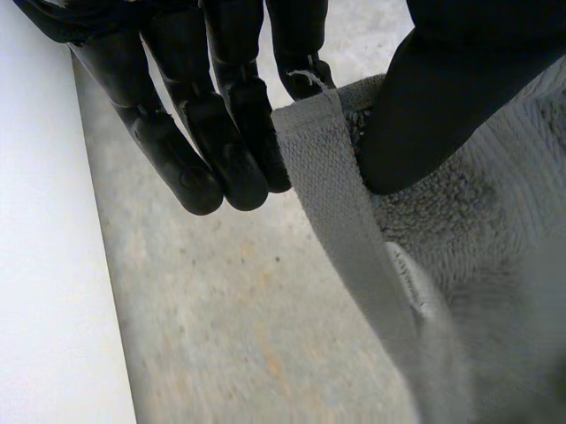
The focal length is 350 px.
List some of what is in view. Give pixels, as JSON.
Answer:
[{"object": "grey towel", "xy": [477, 266]}]

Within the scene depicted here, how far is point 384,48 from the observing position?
80.2cm
